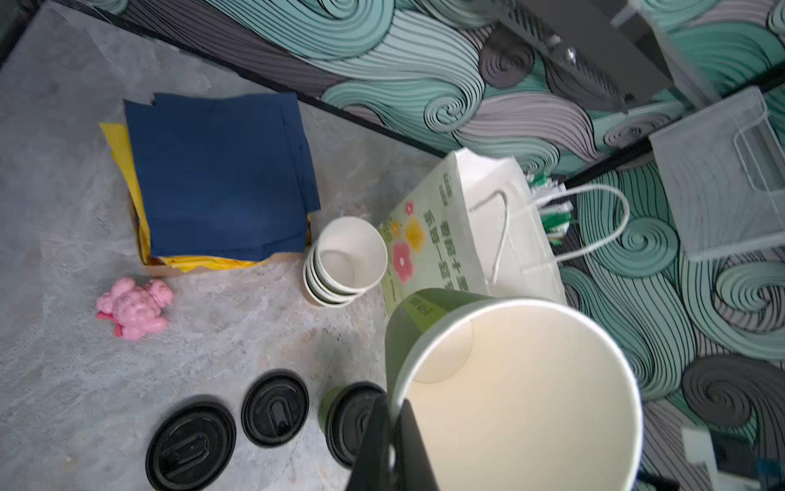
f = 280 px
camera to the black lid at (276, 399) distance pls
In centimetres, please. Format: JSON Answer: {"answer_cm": 38.0}
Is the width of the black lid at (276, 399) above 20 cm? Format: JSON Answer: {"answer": false}
